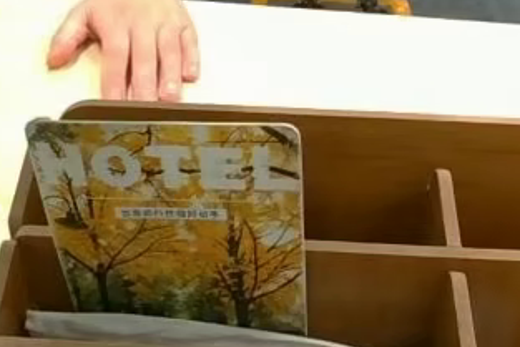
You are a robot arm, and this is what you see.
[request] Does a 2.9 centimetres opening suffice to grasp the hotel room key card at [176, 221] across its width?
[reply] no
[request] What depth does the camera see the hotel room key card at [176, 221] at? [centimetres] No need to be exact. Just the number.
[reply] 14
